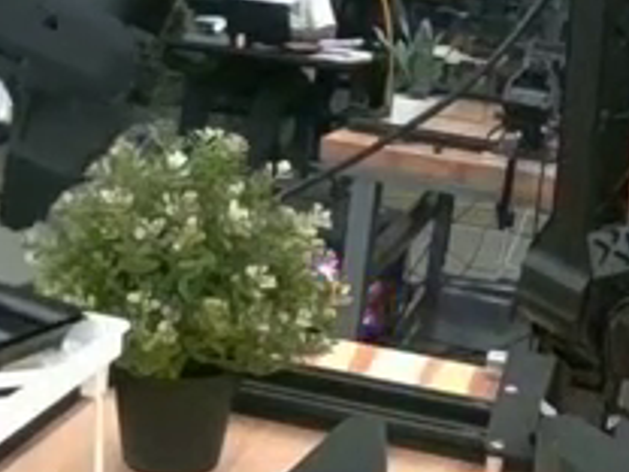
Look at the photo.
how far away is the surface at [615, 291] from the camera in this shot
Use cm. Reply in plain English. Answer: Roughly 62.8 centimeters from the viewpoint.
From where this photo was taken, how far away is the surface at [25, 467], in cm? Reply in plain English. Answer: Approximately 61.3 centimeters.
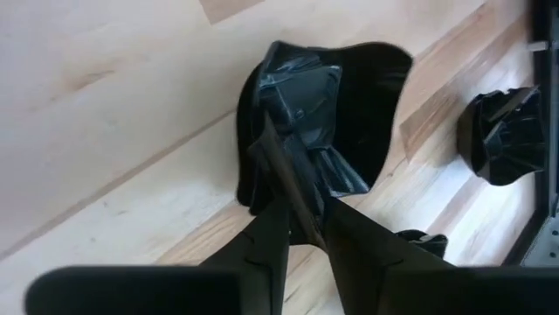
how far away is the surface at [474, 205] from the camera in this shot
Use cm. Reply in plain English. Answer: Roughly 34.0 centimeters from the viewpoint.
From where this photo was taken, how far away is the surface at [542, 101], in cm? Reply in plain English. Answer: Approximately 40.1 centimeters.
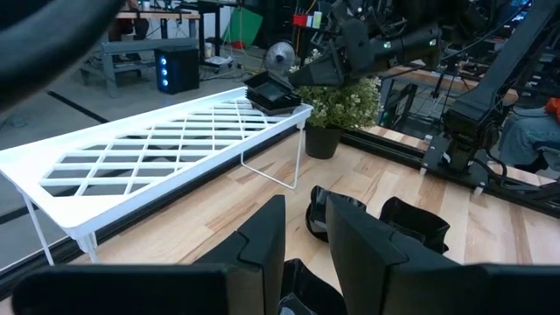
how far away is the surface at [164, 66] from the camera in this shot
Use cm. Reply in plain English. Answer: Roughly 292.5 centimeters from the viewpoint.
From where this photo was taken, how far away is the surface at [115, 115], in cm? Reply in plain English. Answer: Approximately 245.2 centimeters.
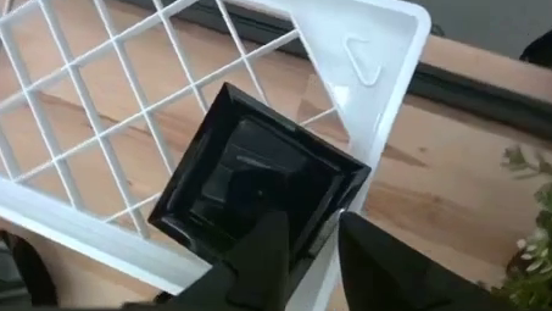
how far away is the surface at [229, 115] from the camera in this shot
Use cm. Reply in plain English. Answer: Roughly 15.2 centimeters from the viewpoint.
From where this photo was taken, how far away is the surface at [413, 290], in cm? Reply in plain English. Answer: Approximately 6.4 centimeters.
